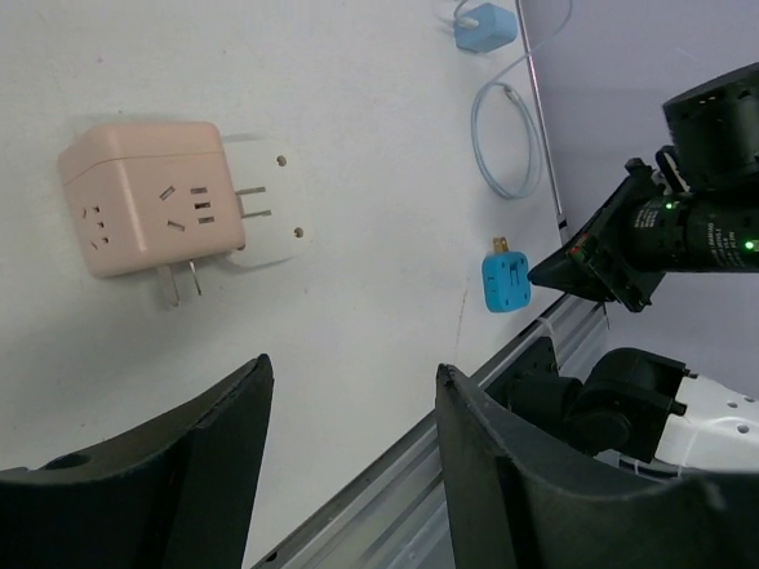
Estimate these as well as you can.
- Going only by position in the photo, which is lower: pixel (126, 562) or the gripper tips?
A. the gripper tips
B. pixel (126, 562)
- B
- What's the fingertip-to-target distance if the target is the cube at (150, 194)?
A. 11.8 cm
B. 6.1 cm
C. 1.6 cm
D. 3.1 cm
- A
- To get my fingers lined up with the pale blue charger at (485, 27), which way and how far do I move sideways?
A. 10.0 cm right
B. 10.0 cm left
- A
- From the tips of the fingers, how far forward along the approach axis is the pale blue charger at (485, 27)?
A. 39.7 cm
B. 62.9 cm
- A
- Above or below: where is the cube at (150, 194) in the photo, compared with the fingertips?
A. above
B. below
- A
